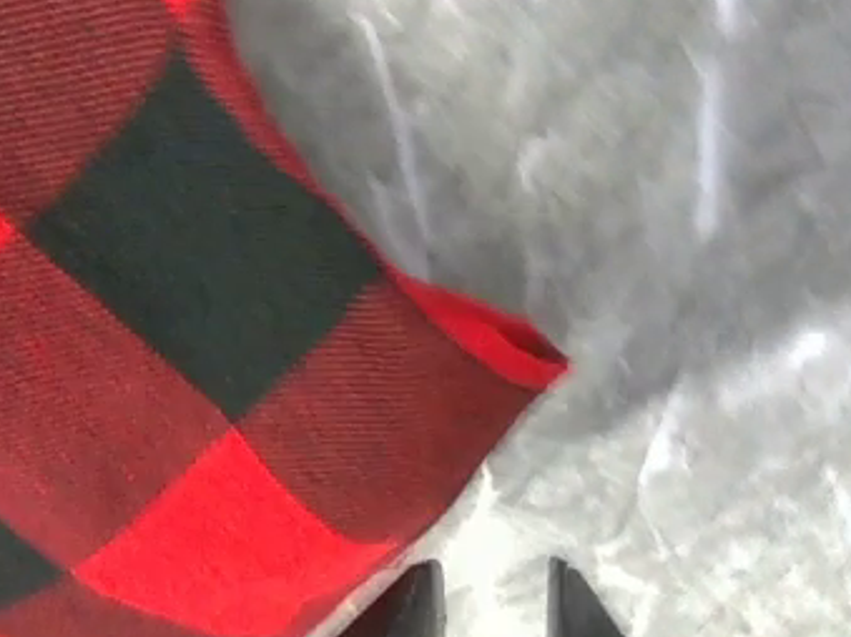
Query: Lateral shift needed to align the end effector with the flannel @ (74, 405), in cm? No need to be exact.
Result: Best guess: 6 cm left.
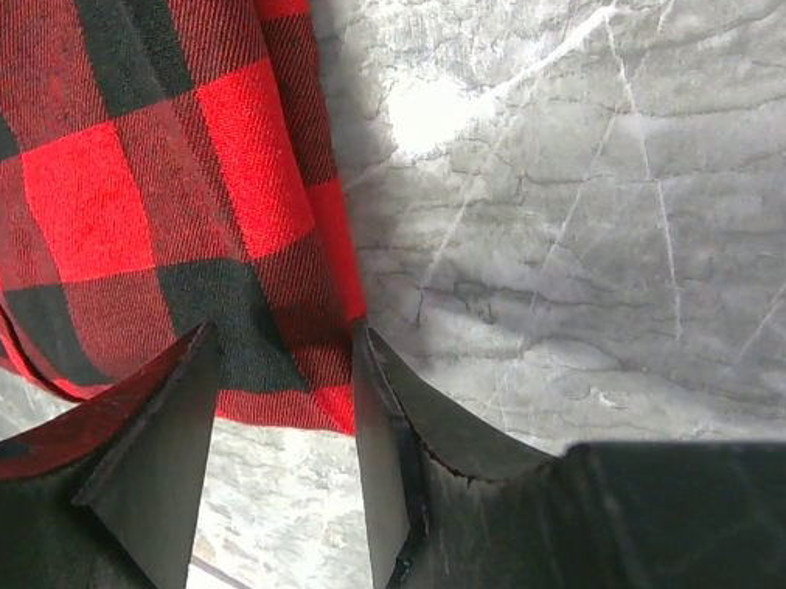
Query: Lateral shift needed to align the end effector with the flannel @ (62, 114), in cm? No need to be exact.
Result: Best guess: 6 cm left.
